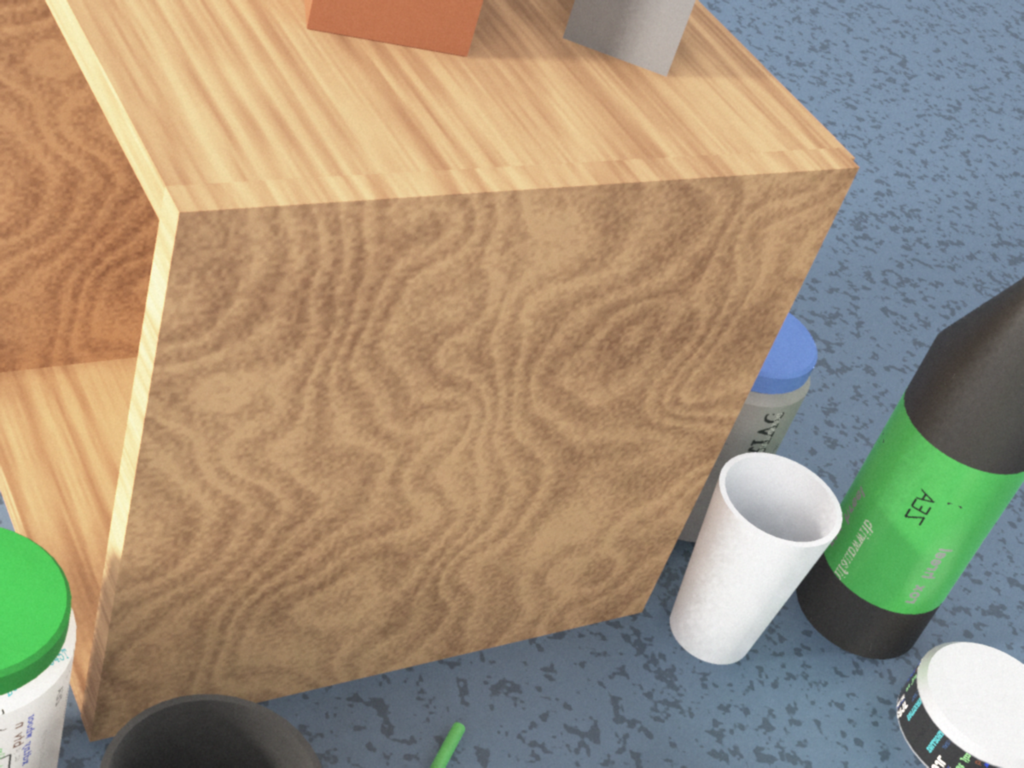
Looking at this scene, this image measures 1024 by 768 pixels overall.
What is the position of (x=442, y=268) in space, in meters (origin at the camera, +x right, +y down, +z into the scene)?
(-0.027, -0.045, 0.613)

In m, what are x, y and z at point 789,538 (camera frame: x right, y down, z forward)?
(0.150, 0.083, 0.854)

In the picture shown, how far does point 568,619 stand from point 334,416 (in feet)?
0.828

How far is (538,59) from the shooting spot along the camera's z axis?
0.687 metres

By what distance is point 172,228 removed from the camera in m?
0.542

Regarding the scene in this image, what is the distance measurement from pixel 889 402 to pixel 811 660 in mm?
269

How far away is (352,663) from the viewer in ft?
2.551

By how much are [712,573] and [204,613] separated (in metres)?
0.273

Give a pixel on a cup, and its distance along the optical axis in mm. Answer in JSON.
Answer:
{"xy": [749, 559], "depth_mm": 803}

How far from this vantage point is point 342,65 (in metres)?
0.638

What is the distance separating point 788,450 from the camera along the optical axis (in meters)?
1.023

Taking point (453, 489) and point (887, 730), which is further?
point (887, 730)

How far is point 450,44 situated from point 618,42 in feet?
0.272

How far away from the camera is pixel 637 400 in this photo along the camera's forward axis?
0.736 m

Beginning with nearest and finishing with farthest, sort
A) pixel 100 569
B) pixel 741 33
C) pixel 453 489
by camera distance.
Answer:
pixel 453 489
pixel 100 569
pixel 741 33

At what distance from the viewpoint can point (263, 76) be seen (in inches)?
24.24

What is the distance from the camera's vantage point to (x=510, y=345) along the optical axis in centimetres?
66.5

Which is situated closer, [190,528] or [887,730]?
[190,528]
